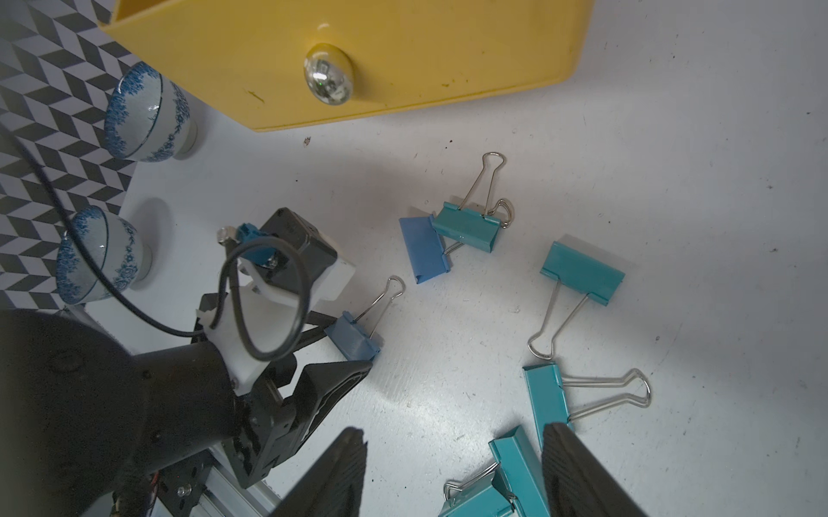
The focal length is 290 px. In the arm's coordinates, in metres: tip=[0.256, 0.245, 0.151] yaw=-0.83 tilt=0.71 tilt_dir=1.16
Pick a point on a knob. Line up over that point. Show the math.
Knob: pixel (329, 69)
Where the gripper would land: (493, 370)
Error right in the picture ≈ -0.048 m
Error up in the picture ≈ 0.134 m
Picture right, in the arm's axes = (cos(yaw), sin(yaw)) = (cos(-0.83), sin(-0.83)) = (0.675, -0.738)
Picture up, in the arm's axes = (-sin(yaw), cos(yaw)) = (0.738, 0.675)
Move = error right × picture right + error up × picture up = -0.048 × (0.675, -0.738) + 0.134 × (0.738, 0.675) = (0.066, 0.126) m
Goal = tip + move = (0.256, 0.245) + (0.066, 0.126) = (0.322, 0.371) m
Length of the move = √(0.066² + 0.126²) = 0.142 m
Lined up to begin with (within 0.02 m)? 0.142 ≥ 0.02, so no
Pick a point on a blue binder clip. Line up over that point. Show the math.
Blue binder clip: pixel (570, 268)
Where the gripper would land: (493, 370)
Error right in the picture ≈ 0.057 m
Error up in the picture ≈ 0.070 m
Picture right, in the arm's axes = (cos(yaw), sin(yaw)) = (cos(-0.83), sin(-0.83)) = (0.675, -0.738)
Picture up, in the arm's axes = (-sin(yaw), cos(yaw)) = (0.738, 0.675)
Move = error right × picture right + error up × picture up = 0.057 × (0.675, -0.738) + 0.070 × (0.738, 0.675) = (0.090, 0.005) m
Goal = tip + move = (0.256, 0.245) + (0.090, 0.005) = (0.346, 0.250) m
Length of the move = √(0.090² + 0.005²) = 0.090 m
Lined up to begin with (within 0.02 m)? 0.090 ≥ 0.02, so no
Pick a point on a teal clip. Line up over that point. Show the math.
Teal clip: pixel (461, 223)
Where the gripper would land: (493, 370)
Error right in the picture ≈ -0.018 m
Error up in the picture ≈ 0.105 m
Picture right, in the arm's axes = (cos(yaw), sin(yaw)) = (cos(-0.83), sin(-0.83)) = (0.675, -0.738)
Picture up, in the arm's axes = (-sin(yaw), cos(yaw)) = (0.738, 0.675)
Move = error right × picture right + error up × picture up = -0.018 × (0.675, -0.738) + 0.105 × (0.738, 0.675) = (0.065, 0.084) m
Goal = tip + move = (0.256, 0.245) + (0.065, 0.084) = (0.321, 0.329) m
Length of the move = √(0.065² + 0.084²) = 0.106 m
Lined up to begin with (within 0.02 m)? 0.106 ≥ 0.02, so no
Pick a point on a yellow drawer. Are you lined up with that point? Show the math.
Yellow drawer: pixel (432, 52)
Where the gripper would land: (493, 370)
Error right in the picture ≈ -0.005 m
Error up in the picture ≈ 0.140 m
Picture right, in the arm's axes = (cos(yaw), sin(yaw)) = (cos(-0.83), sin(-0.83)) = (0.675, -0.738)
Picture up, in the arm's axes = (-sin(yaw), cos(yaw)) = (0.738, 0.675)
Move = error right × picture right + error up × picture up = -0.005 × (0.675, -0.738) + 0.140 × (0.738, 0.675) = (0.100, 0.098) m
Goal = tip + move = (0.256, 0.245) + (0.100, 0.098) = (0.356, 0.343) m
Length of the move = √(0.100² + 0.098²) = 0.140 m
Lined up (within 0.02 m)? 0.140 ≥ 0.02, so no
